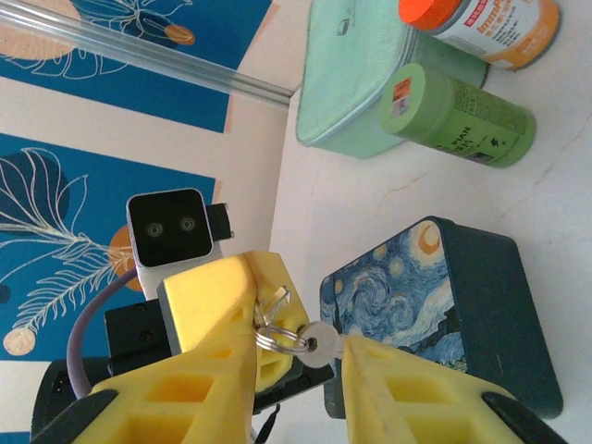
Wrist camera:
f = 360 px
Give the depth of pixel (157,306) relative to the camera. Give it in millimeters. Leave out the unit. 182
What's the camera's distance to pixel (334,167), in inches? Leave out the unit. 22.3
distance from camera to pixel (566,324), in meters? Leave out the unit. 0.226
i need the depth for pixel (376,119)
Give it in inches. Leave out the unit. 14.2
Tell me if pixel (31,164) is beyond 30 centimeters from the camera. yes
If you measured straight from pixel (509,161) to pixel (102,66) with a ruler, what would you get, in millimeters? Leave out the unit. 793
